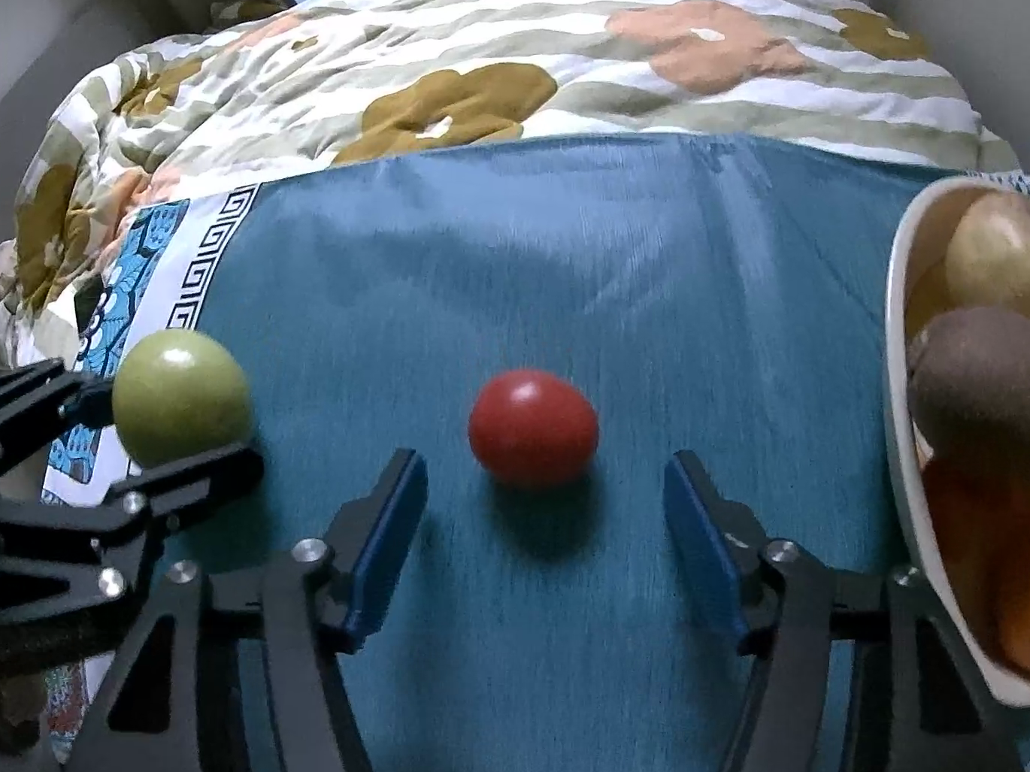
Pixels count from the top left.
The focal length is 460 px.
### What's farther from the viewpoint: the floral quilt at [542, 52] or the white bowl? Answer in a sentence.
Comparing the white bowl and the floral quilt, the more distant object is the floral quilt.

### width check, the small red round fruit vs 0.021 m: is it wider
yes

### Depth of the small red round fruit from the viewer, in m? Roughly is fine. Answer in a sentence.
The small red round fruit has a depth from the camera of 0.11 m.

